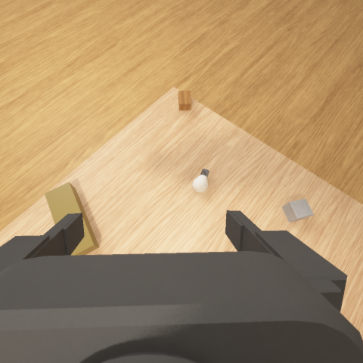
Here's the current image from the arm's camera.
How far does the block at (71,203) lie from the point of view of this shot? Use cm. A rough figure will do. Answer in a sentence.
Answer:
The block at (71,203) appears at a camera distance of 33 centimetres.
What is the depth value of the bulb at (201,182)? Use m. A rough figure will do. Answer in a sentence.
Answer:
From the viewpoint of this photo, the bulb at (201,182) is 0.36 metres away.
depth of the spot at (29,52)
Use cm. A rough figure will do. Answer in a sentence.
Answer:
Seen from the camera, the spot at (29,52) lies at a depth of 157 centimetres.
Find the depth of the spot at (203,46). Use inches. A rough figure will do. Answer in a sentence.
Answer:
In this image, the depth of the spot at (203,46) is roughly 65 inches.
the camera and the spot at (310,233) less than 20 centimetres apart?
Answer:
No.
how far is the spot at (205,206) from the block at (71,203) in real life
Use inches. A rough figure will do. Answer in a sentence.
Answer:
The vector from the block at (71,203) to the spot at (205,206) has a length of 9 inches.
